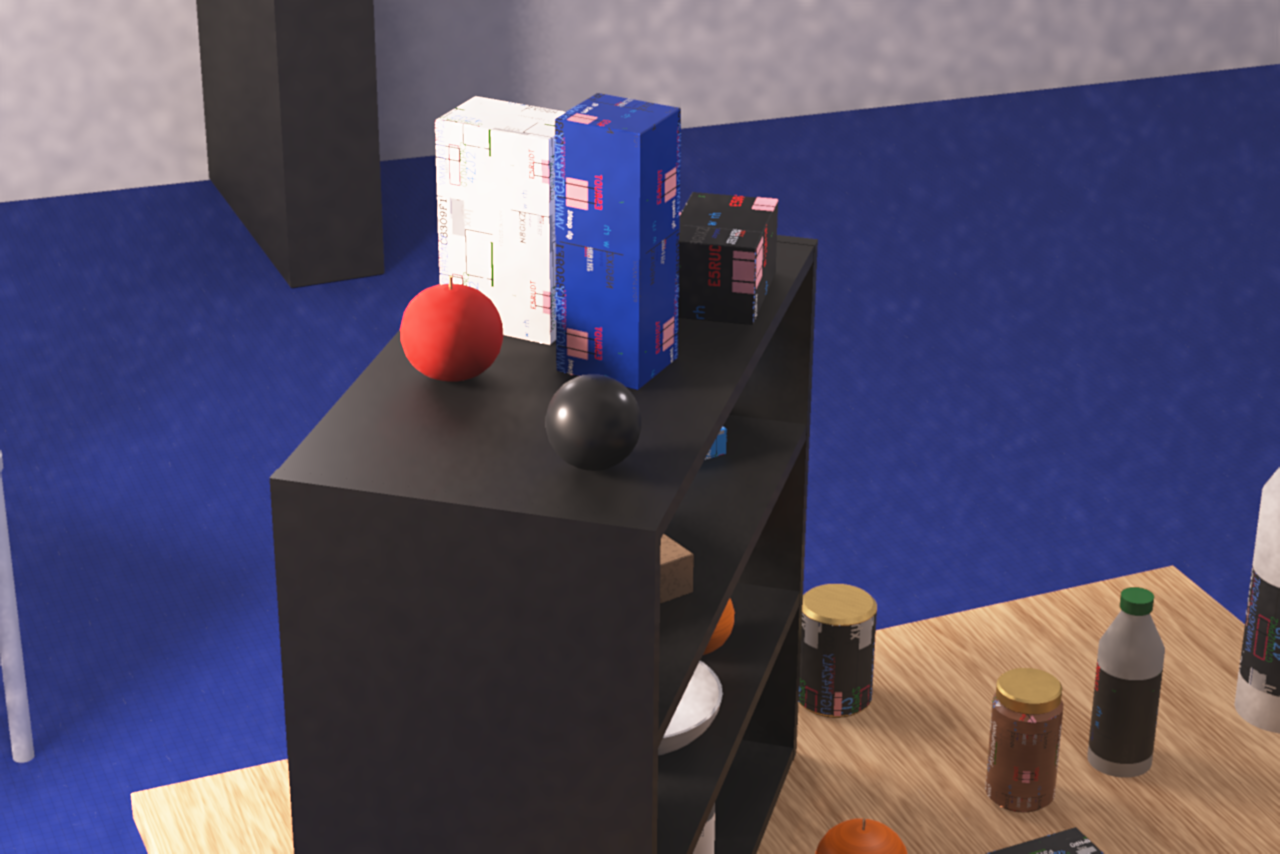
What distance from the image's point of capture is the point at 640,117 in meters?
1.835

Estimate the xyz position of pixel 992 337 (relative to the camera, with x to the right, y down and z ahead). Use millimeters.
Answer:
(647, -164, 4686)

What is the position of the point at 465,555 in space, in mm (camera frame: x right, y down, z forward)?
(-119, 88, 1748)

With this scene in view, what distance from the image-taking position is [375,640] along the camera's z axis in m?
1.799

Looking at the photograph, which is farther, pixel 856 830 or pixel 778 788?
pixel 778 788

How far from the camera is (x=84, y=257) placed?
196.54 inches

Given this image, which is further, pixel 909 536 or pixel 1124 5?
pixel 1124 5

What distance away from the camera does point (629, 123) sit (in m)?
1.823

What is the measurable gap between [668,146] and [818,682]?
2.444 feet

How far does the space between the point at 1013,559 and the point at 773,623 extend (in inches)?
69.25

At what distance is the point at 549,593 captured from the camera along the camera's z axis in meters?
1.743

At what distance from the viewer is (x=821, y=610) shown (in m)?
2.408

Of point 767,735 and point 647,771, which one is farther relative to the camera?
point 767,735

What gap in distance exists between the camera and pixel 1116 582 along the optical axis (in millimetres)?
2681

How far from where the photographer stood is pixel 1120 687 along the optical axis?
2317 mm

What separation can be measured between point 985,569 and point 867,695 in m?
1.502

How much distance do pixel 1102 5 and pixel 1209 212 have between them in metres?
0.840
